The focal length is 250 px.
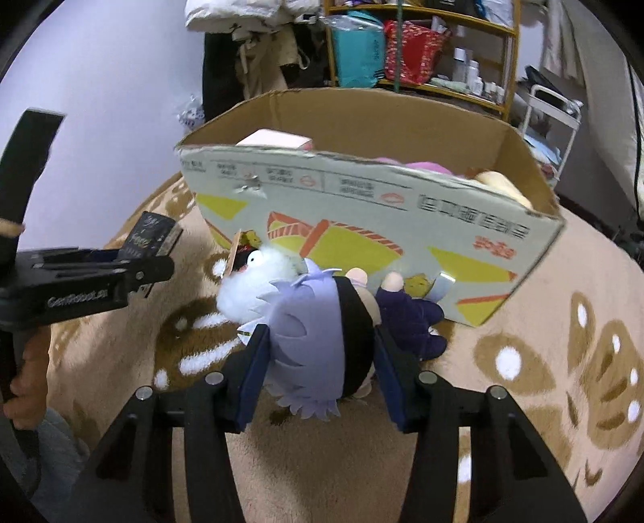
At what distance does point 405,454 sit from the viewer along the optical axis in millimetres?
118

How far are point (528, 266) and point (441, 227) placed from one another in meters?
0.058

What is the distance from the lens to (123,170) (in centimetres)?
75.2

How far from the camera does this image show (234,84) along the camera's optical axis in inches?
28.52

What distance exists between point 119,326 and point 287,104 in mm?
293

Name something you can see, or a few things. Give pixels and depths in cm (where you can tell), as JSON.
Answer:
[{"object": "pink pack", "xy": [277, 141]}, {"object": "plush doll", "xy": [318, 338], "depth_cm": 10.6}, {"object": "box", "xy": [362, 225], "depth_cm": 13.0}]

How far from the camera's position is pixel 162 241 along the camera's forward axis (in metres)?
0.156

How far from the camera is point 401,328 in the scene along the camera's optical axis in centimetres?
12.8

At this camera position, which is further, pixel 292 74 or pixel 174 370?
pixel 292 74

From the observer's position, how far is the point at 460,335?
0.526 feet

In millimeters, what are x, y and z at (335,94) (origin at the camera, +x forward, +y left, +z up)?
(199, -14, 167)

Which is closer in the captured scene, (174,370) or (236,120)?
(174,370)

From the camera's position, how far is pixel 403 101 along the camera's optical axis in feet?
0.588

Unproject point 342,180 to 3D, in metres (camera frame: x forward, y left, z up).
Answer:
(0.111, -0.010, 0.040)

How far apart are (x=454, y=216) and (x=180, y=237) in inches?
10.74

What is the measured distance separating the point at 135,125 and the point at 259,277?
1092mm

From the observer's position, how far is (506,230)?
9.1 centimetres

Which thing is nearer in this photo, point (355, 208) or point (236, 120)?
point (355, 208)
